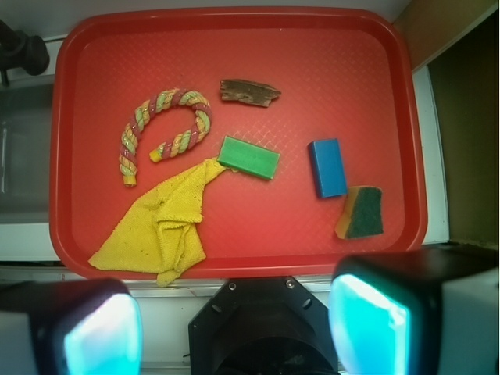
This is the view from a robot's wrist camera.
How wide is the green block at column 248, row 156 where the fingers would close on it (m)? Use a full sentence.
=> The green block at column 248, row 156 has a width of 0.028 meters.
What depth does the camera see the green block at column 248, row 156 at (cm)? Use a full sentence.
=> The depth of the green block at column 248, row 156 is 25.7 centimeters.
